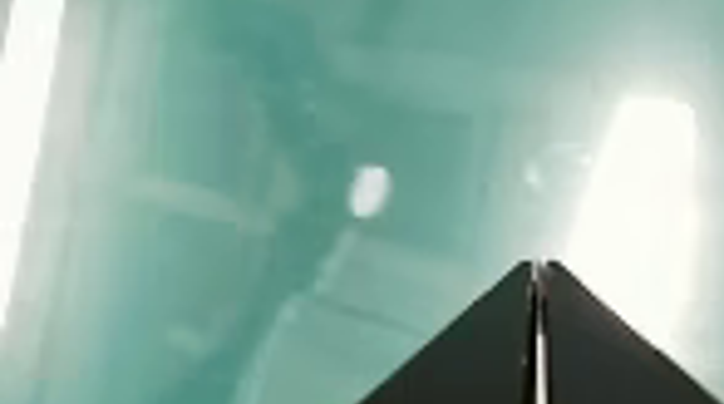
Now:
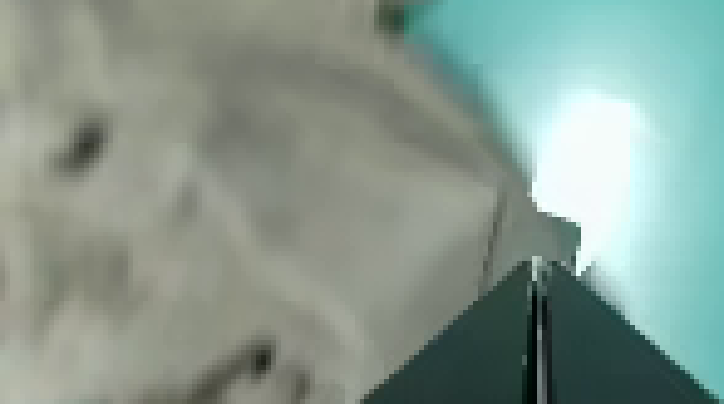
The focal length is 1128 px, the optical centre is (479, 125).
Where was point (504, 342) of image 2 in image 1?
on the gripper
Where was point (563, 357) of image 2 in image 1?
on the gripper
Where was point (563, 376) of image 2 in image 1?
on the gripper
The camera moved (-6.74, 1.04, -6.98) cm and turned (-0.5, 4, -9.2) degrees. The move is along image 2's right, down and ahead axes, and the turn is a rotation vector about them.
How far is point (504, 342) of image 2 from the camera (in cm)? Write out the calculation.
In image 1: it moves with the camera, so can't triangulate
Depth by eye ≈ 13.6 cm
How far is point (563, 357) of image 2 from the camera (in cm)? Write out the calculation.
In image 1: it moves with the camera, so can't triangulate
Depth by eye ≈ 13.2 cm
